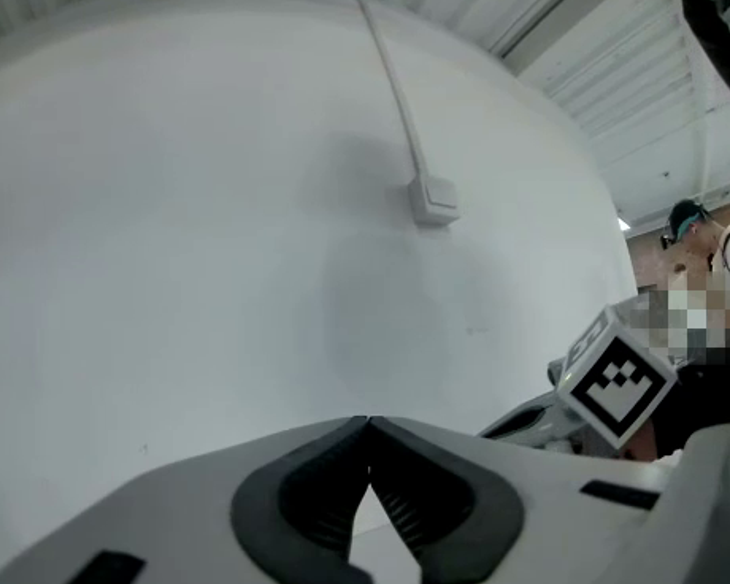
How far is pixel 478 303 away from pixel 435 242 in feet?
0.51

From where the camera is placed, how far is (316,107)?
1.354ft

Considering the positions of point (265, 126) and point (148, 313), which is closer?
point (148, 313)

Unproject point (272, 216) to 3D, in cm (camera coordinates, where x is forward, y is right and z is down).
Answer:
(34.3, -14.0, -11.5)

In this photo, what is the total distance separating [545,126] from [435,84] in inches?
32.01

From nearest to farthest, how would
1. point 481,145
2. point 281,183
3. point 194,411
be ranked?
point 194,411
point 281,183
point 481,145

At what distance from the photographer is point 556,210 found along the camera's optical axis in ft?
2.36

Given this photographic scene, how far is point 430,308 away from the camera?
416mm

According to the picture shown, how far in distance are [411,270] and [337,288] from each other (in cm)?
14.0

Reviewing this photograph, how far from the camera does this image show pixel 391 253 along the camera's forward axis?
407mm

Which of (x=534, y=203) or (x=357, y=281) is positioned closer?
(x=357, y=281)

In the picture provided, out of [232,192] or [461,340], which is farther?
[461,340]

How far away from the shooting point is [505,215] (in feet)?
1.85

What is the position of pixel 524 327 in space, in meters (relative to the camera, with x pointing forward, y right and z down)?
(0.515, 0.387, 0.084)

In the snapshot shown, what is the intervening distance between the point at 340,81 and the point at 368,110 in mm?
105

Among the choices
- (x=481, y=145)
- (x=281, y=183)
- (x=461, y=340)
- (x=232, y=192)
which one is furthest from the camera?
(x=481, y=145)

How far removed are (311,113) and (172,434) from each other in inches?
22.92

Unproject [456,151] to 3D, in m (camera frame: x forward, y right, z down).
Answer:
(0.541, 0.229, -0.358)

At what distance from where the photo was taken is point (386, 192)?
0.43m

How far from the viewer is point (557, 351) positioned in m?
0.56

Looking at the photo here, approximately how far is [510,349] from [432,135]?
53.8cm

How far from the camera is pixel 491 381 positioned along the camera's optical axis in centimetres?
44.3

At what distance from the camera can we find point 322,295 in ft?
1.15
